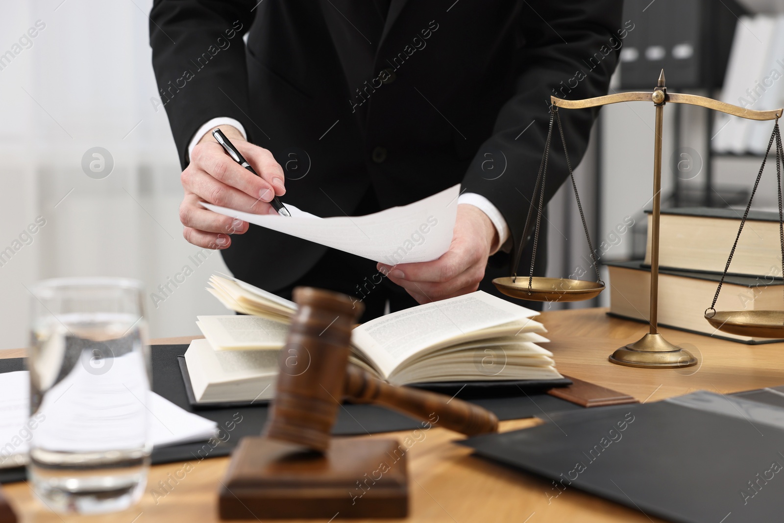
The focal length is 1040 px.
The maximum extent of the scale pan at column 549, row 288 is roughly 3.9 inches.
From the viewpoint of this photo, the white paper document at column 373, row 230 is 32.5 inches away.
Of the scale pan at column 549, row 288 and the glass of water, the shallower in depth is the glass of water.
